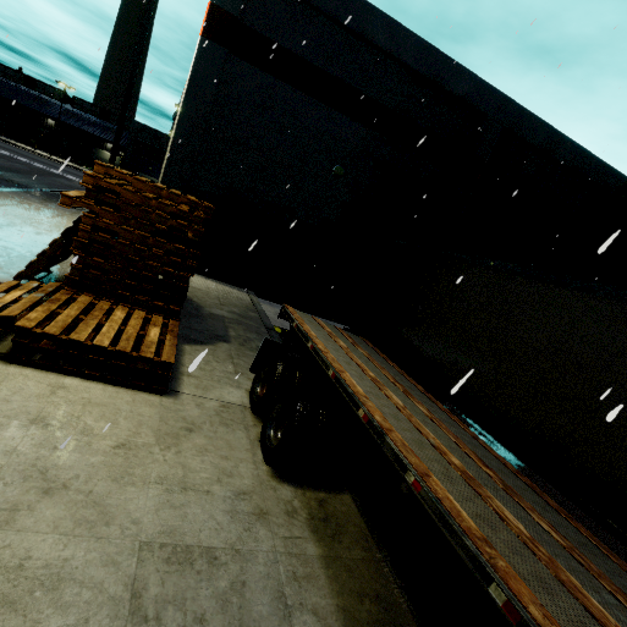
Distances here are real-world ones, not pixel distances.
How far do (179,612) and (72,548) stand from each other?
3.19ft

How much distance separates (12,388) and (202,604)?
11.1 feet

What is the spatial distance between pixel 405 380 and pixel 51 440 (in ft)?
16.0

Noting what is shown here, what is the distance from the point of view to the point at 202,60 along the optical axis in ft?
43.8

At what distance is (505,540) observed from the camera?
2.69 metres

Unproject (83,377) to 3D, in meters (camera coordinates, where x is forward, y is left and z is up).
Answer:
(5.18, 3.11, -0.88)

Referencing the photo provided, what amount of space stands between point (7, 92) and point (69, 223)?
69.7 meters

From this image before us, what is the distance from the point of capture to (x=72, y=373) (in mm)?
5129

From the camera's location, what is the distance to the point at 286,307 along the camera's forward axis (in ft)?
25.1

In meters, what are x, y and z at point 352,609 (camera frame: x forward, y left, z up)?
(3.32, -0.34, -2.63)

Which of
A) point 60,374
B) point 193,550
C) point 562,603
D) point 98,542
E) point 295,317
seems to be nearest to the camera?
point 562,603

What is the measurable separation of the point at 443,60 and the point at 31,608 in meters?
18.6

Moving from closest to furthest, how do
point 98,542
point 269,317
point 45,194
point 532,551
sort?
point 532,551 < point 98,542 < point 269,317 < point 45,194

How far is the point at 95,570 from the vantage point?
279 cm

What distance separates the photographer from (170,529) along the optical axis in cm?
339

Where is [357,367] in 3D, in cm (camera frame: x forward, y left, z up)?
(566, -63, -81)

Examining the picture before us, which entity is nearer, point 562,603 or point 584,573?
point 562,603

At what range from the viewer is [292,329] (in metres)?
7.98

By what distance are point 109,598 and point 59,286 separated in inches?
206

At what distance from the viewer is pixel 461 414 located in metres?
11.4

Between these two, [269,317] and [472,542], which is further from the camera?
[269,317]

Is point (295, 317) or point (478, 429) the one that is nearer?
point (295, 317)

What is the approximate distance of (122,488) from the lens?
3640 mm
